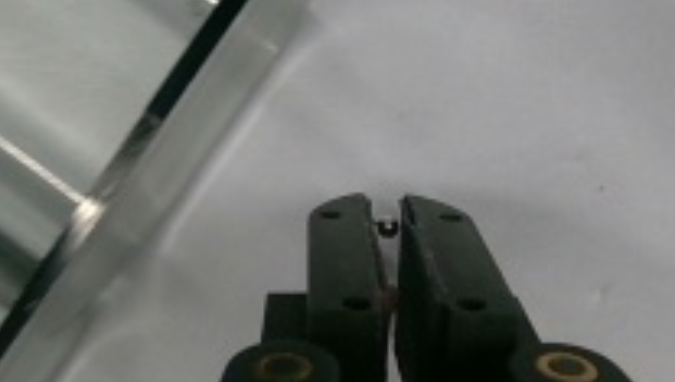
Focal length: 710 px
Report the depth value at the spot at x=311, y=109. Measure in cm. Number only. 11.3
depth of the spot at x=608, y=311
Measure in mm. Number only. 115
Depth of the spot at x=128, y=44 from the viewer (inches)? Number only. 4.4
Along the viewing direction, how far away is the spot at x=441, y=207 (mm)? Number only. 107
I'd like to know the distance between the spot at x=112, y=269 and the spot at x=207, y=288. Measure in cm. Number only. 1.6
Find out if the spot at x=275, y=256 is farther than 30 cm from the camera No.
